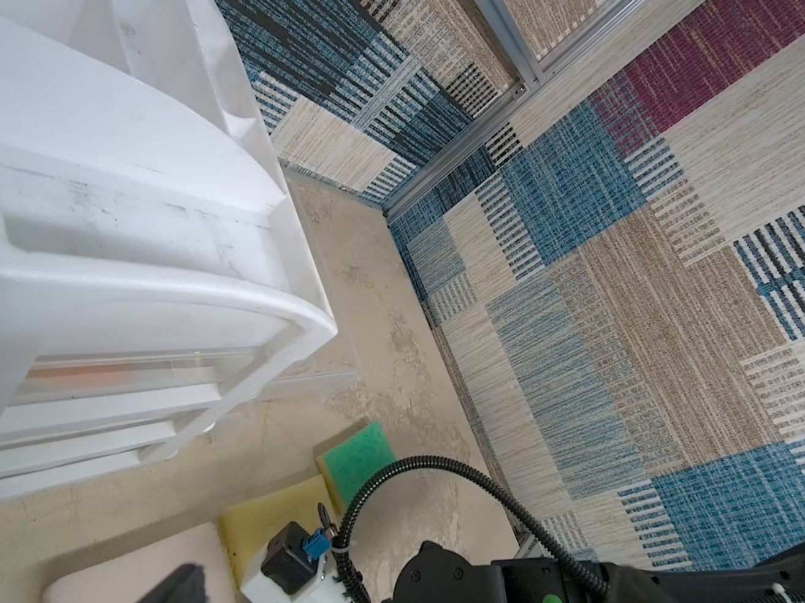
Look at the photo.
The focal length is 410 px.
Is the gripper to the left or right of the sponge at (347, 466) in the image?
Right.

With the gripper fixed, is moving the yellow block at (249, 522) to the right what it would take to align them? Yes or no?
Yes.

